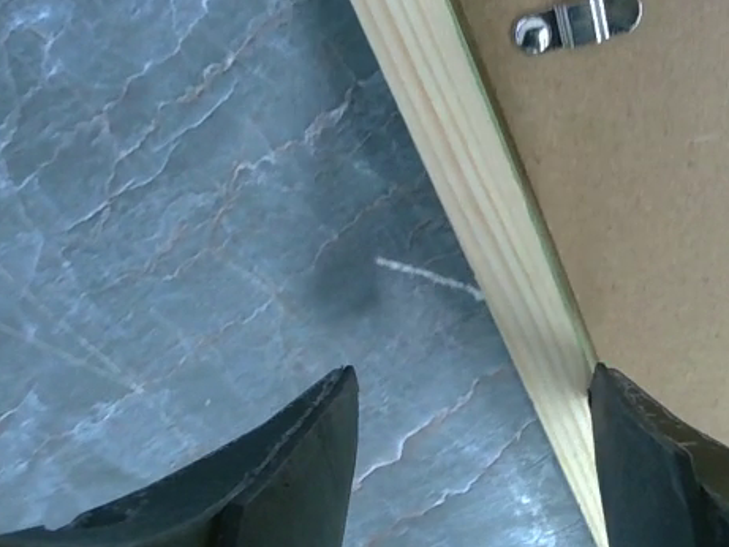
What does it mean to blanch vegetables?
Boil them briefly, then chill in iced water
Camera-to-pixel [103, 146] range? Use mm. No need to be exact. Format: JSON
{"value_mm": 161}
Need depth of pixel [310, 144] from the camera. Use mm. No need to be exact. Format: JSON
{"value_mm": 154}
Give me the depth of pixel [408, 171]. Use mm. No need to be exact. Format: JSON
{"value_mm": 153}
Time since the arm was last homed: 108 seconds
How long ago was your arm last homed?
108 seconds ago
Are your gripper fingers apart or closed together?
They are apart, with a wide gap between them.
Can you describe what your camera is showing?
Two dark gripper fingers are over a blue-grey, marble-like surface, with the one on the right by a pale wooden strip edging a brown board that has a small shiny metal clip on it.
What is the distance between the camera and the small metal turn clip at [577, 24]? Use mm. No need to be exact. Format: JSON
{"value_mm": 123}
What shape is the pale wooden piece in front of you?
It is a long, straight, narrow strip.
